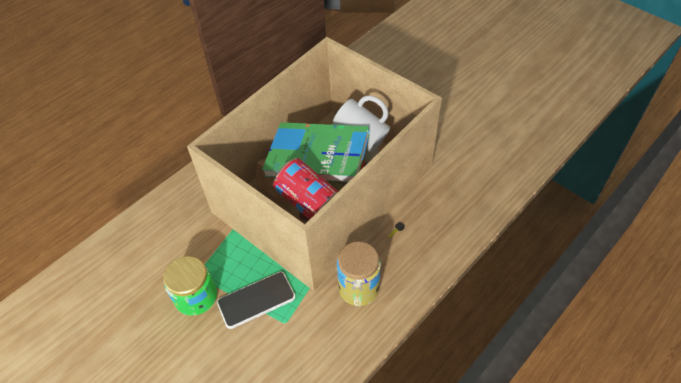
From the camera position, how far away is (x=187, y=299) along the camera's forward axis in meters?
1.08

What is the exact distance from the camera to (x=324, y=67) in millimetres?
1320

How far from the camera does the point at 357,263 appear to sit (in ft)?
3.48

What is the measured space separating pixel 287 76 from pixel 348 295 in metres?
0.47

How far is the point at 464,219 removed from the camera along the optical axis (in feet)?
4.11

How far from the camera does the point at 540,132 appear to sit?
138.9 centimetres

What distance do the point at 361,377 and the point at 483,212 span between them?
44.3cm

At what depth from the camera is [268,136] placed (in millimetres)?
1287

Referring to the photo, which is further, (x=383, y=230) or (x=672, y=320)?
(x=672, y=320)

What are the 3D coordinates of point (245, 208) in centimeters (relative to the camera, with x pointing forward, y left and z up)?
(111.3, 17.9, -3.2)

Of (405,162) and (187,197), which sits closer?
(405,162)

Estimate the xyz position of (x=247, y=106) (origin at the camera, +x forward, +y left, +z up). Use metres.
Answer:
(1.172, 0.185, 0.170)

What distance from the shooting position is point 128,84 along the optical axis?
2729mm

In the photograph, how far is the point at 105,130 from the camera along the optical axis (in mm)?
2563

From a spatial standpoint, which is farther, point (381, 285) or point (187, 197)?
point (187, 197)

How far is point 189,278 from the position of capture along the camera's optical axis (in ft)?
3.55

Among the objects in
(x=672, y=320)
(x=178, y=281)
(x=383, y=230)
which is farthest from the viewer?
(x=672, y=320)

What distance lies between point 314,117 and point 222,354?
0.59 meters

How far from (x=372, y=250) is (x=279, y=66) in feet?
5.79

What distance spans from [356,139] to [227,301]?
1.325ft

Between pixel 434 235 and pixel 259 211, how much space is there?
38.2 centimetres

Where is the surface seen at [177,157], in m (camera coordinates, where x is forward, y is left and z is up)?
(2.456, 0.679, 0.141)

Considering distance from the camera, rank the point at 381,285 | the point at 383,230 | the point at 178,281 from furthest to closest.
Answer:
the point at 383,230
the point at 381,285
the point at 178,281
